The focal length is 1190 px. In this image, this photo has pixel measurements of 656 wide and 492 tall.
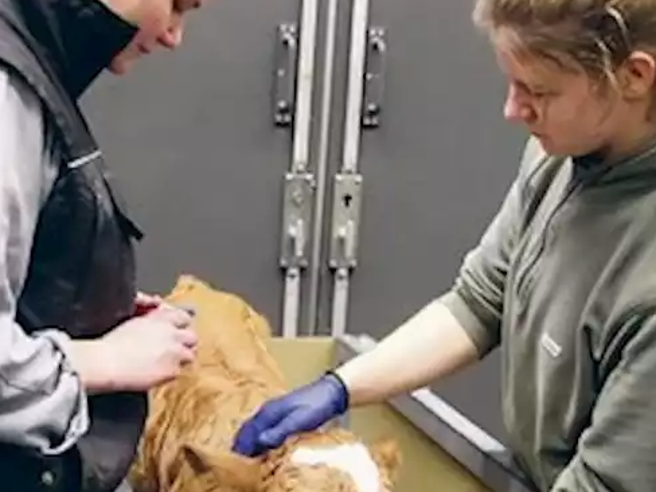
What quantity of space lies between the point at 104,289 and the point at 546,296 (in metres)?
0.52

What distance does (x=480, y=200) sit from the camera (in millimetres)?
2917

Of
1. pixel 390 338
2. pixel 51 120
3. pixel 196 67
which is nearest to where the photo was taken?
pixel 51 120

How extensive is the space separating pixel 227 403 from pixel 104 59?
591 millimetres

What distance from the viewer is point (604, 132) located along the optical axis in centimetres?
134

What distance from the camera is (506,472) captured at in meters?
1.57

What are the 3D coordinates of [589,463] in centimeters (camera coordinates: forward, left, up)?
(125, -27, -23)

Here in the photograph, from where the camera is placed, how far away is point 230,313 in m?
1.93

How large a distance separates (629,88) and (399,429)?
0.80 metres

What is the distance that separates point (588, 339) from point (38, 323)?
60 cm

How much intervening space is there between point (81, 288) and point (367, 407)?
79 cm

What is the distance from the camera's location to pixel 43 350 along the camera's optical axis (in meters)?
1.15

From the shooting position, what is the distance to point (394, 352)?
5.65 ft

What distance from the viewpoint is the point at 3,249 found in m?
1.09

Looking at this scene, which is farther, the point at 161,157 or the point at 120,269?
the point at 161,157

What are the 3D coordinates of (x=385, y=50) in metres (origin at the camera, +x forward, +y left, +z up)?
(2.76, -0.13, 0.45)

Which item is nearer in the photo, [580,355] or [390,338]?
[580,355]

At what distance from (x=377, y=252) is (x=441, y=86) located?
421mm

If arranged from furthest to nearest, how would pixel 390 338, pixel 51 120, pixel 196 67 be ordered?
pixel 196 67 > pixel 390 338 > pixel 51 120

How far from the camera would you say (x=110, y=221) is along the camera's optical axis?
128 centimetres

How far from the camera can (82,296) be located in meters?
1.29

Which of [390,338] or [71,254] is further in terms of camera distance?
[390,338]

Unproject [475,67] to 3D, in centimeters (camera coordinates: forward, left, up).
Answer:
(284, -35, 42)
